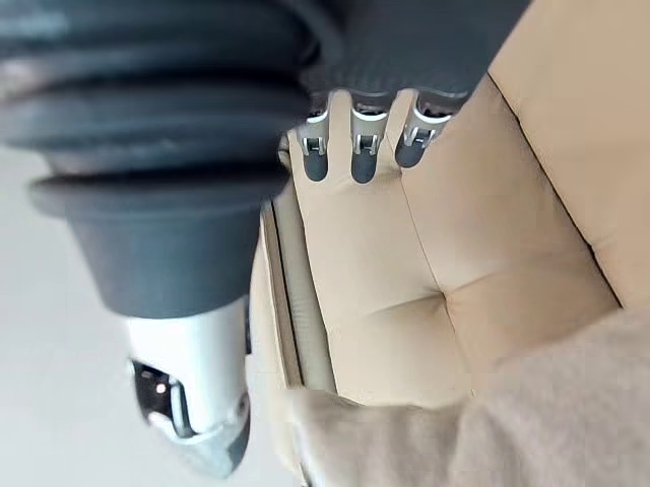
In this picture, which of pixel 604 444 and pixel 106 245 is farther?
pixel 604 444

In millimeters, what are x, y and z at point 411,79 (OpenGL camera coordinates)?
(20, 38, -65)

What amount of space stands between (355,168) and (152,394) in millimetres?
158

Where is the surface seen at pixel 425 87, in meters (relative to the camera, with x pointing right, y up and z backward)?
(0.025, 0.038, -0.069)

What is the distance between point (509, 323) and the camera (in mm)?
355

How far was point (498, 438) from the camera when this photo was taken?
103mm

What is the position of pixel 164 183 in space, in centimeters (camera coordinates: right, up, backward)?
(-2.7, 1.3, -5.4)

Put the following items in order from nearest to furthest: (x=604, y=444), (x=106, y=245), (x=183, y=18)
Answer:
(x=183, y=18), (x=106, y=245), (x=604, y=444)

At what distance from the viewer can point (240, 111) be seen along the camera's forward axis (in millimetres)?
49

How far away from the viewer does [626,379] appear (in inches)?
4.02

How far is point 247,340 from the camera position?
0.288 ft

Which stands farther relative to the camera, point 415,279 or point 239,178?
point 415,279

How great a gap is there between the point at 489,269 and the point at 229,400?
38.5 cm

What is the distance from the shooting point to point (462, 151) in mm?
438

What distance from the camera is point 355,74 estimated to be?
6.2cm

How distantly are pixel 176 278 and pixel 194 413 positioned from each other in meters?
0.042

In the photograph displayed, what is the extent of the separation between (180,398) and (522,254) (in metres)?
0.407

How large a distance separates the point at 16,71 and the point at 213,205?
35 millimetres

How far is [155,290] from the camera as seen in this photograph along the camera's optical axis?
6.8cm

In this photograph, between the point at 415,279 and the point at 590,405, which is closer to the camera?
the point at 590,405

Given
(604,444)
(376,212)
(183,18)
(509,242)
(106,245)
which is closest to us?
(183,18)

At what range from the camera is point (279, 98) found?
53mm

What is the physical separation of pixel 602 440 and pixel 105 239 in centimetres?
14.7
